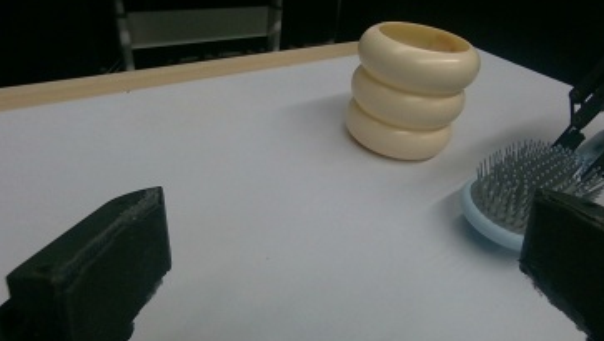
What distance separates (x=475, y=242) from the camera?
25.9cm

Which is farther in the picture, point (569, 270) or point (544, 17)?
point (544, 17)

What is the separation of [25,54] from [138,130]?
123.5 cm

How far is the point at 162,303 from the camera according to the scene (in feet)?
0.64

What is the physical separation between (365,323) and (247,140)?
0.19 m

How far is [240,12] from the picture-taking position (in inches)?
68.30

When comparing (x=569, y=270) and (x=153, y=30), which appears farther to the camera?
(x=153, y=30)

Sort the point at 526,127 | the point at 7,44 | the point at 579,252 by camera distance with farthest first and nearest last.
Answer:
the point at 7,44 > the point at 526,127 > the point at 579,252

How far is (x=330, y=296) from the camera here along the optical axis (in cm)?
20.9

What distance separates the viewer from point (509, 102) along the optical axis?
0.47 m

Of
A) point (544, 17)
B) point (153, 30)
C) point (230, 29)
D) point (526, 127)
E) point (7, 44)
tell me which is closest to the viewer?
point (526, 127)

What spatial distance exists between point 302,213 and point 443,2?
1381 mm

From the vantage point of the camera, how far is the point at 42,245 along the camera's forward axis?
216 mm

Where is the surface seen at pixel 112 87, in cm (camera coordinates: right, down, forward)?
(-21.5, -9.4, 41.6)

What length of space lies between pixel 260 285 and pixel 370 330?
0.07 meters

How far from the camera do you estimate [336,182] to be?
11.58 inches

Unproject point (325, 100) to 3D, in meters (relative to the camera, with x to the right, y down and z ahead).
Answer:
(0.026, -0.078, 0.406)

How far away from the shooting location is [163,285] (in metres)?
0.20

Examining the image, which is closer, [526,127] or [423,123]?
[423,123]

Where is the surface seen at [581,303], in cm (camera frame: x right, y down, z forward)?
(5.7, 2.7, 7.1)

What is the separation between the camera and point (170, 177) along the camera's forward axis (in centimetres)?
27.6

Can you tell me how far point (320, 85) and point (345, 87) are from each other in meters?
0.03
